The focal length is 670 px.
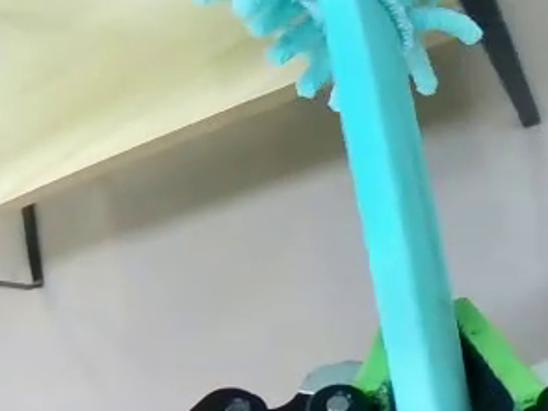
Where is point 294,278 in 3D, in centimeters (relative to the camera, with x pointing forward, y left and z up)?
(42.8, -1.2, -4.6)

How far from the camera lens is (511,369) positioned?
4.37 inches

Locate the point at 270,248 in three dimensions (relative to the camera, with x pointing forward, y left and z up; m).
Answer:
(0.439, 0.003, -0.028)

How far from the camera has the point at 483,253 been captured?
0.376m

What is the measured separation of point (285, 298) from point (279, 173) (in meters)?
0.081

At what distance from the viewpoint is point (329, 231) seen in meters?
0.421

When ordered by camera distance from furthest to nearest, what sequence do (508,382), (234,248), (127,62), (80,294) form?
(80,294) → (234,248) → (127,62) → (508,382)

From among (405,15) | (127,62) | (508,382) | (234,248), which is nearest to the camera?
(508,382)

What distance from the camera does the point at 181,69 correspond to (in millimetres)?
287

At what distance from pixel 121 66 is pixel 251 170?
16.3 centimetres

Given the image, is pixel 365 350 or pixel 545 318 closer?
pixel 545 318

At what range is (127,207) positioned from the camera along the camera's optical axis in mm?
496

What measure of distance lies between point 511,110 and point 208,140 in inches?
8.22

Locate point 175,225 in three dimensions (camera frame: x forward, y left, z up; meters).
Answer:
(0.475, 0.070, -0.015)

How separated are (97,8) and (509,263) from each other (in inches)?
10.39

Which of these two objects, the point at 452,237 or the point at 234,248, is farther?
the point at 234,248

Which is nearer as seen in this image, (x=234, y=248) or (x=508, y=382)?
(x=508, y=382)

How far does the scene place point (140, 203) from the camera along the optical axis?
492 mm

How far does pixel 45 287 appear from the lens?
526mm

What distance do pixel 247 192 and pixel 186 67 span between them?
6.82 inches

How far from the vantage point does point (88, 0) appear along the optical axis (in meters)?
0.322

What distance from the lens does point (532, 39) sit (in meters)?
0.376

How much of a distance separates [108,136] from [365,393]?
8.62 inches
